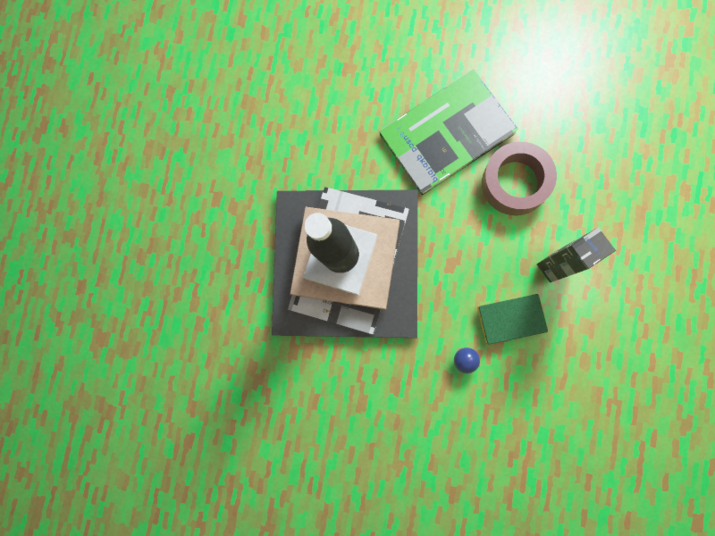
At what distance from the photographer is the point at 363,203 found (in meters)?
0.914

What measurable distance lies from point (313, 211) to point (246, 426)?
15.29 inches

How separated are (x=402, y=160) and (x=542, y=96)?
0.899ft

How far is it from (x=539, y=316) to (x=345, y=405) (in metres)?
0.356

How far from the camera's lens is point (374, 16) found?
990 millimetres

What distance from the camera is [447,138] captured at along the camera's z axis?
92.8 cm

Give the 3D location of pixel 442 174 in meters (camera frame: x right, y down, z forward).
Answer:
(0.148, -0.162, 0.921)

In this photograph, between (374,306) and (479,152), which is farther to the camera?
(479,152)

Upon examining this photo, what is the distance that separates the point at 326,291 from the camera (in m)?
0.873

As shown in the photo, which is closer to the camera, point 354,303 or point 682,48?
point 354,303

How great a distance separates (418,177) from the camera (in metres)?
0.924

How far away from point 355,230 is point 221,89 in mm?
400

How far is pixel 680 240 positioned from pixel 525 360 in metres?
0.330

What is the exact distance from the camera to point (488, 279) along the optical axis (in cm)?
91.2

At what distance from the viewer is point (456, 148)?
36.39 inches

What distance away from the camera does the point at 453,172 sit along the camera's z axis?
3.060 ft

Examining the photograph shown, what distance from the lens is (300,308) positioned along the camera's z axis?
901 millimetres

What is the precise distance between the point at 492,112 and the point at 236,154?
18.32 inches

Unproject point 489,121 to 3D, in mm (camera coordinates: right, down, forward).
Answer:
(229, -254, 925)

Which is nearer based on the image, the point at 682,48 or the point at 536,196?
the point at 536,196

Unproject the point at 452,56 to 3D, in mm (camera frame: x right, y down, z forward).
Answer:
(173, -384, 967)
